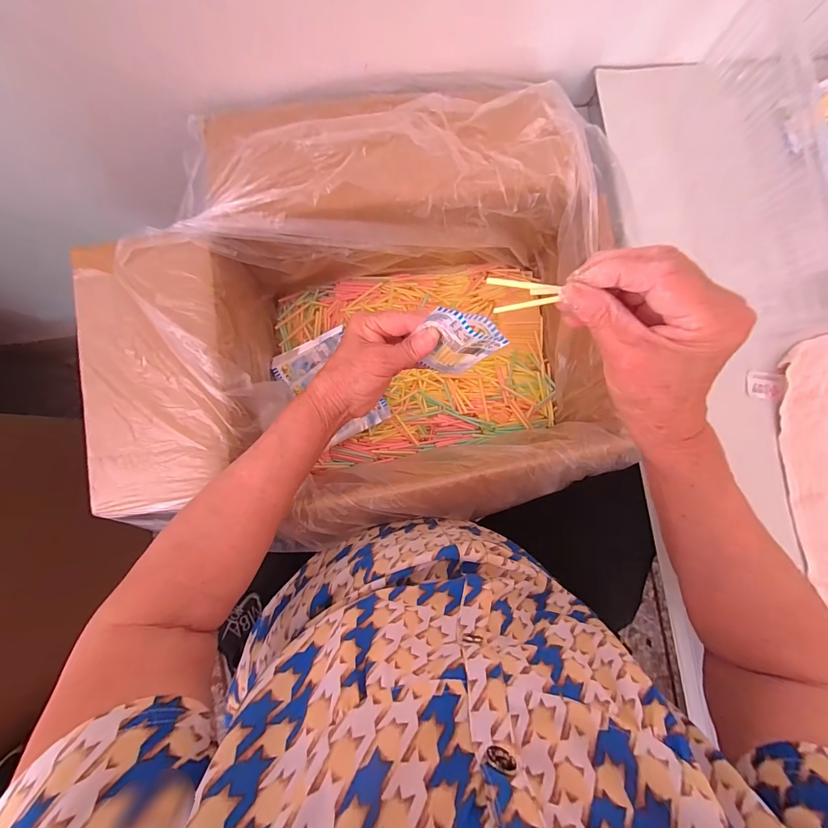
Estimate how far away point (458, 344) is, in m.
0.287
